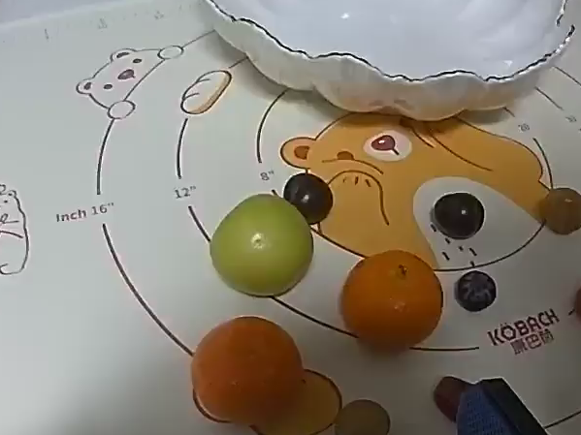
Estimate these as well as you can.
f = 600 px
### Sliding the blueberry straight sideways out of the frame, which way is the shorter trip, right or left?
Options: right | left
right

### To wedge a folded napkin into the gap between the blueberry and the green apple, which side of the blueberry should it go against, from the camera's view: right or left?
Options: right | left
left

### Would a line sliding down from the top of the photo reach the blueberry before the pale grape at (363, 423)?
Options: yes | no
yes

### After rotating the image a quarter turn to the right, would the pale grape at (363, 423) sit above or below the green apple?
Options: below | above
below

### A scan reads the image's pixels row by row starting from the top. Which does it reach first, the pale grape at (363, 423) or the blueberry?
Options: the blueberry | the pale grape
the blueberry

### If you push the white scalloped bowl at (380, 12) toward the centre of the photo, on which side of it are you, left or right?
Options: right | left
right

